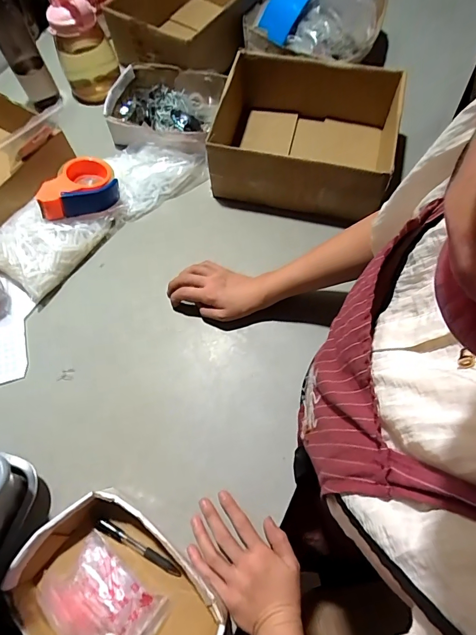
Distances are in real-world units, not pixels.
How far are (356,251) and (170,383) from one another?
34.0cm

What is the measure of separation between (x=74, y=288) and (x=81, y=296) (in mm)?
22

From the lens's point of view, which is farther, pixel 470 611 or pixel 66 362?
pixel 66 362

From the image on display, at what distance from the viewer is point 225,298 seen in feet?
1.975

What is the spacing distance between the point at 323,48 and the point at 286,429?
78.4 centimetres

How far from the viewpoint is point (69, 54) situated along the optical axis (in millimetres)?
802

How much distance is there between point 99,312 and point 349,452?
51.2 cm

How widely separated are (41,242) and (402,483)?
666mm

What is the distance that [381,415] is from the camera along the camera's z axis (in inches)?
9.59

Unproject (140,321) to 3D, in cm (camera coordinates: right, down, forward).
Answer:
(-16.6, 0.6, 65.1)

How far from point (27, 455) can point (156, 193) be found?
20.06 inches

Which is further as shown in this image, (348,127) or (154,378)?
(348,127)

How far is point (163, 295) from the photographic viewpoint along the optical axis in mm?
676

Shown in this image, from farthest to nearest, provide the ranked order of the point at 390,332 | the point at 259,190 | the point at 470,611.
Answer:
the point at 259,190, the point at 390,332, the point at 470,611

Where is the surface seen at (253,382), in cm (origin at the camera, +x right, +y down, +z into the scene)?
(2.5, 10.3, 60.7)

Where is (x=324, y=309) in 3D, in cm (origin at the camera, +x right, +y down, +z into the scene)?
(14.4, -1.3, 63.5)

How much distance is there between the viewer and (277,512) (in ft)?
1.707

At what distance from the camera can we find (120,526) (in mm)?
522

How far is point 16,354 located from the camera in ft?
2.082

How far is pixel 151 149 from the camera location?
29.82 inches

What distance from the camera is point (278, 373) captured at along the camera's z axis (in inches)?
23.95

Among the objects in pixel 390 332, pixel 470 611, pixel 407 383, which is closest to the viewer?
pixel 470 611

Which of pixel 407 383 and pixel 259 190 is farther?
pixel 259 190
